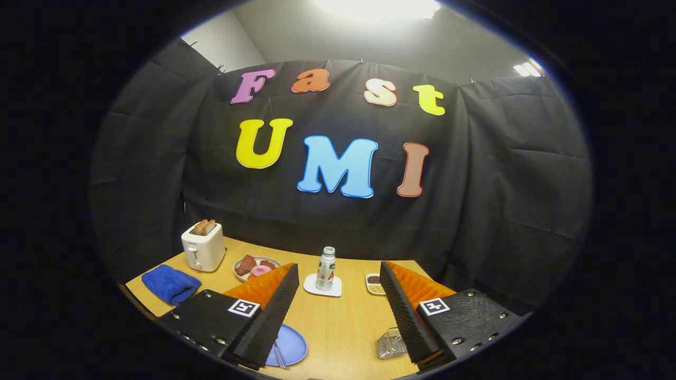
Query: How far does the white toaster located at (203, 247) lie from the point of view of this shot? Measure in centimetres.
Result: 41.7
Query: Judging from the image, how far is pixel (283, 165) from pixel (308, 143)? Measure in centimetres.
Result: 15.6
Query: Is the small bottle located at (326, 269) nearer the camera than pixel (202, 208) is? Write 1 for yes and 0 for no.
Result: 1
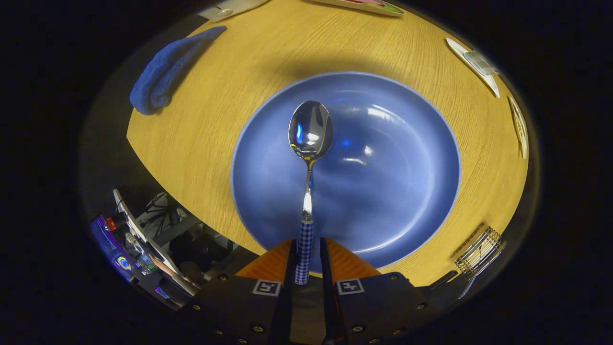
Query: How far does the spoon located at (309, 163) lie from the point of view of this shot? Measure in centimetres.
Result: 11.7
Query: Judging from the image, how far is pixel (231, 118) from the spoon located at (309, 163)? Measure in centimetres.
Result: 10.2
